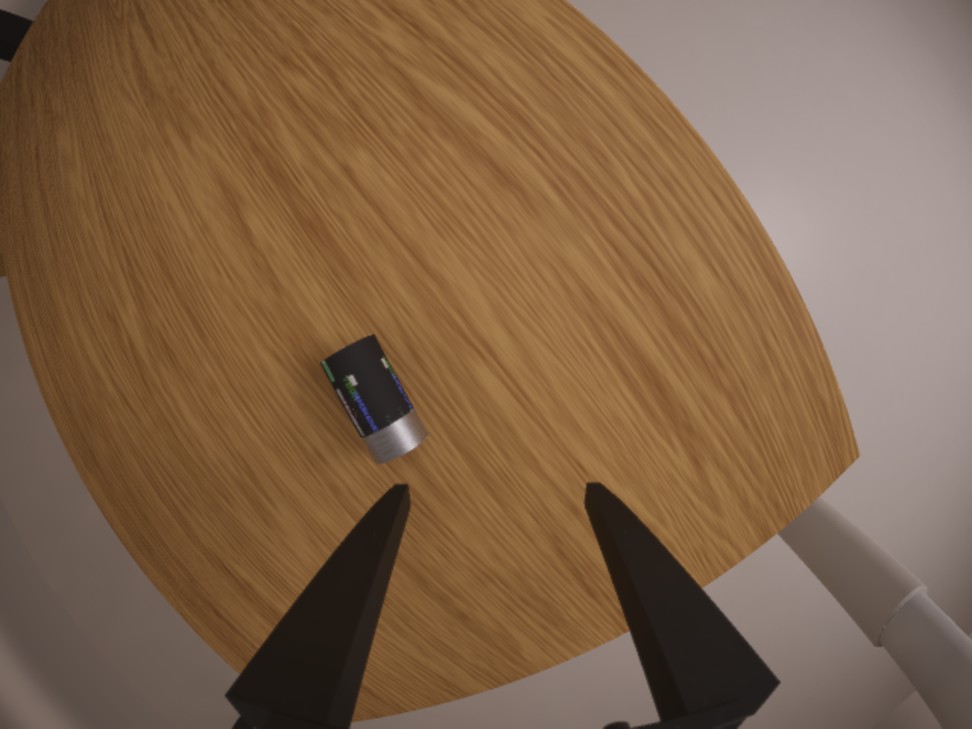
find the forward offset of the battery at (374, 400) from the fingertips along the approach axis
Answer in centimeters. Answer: 3.6cm
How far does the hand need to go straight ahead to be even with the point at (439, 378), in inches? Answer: 2.6in
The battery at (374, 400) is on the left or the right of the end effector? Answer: left
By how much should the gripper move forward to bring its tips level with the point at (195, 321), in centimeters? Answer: 8.3cm
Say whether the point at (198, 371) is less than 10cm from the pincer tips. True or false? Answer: false
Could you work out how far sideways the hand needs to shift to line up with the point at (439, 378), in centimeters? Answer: left: 3.0cm
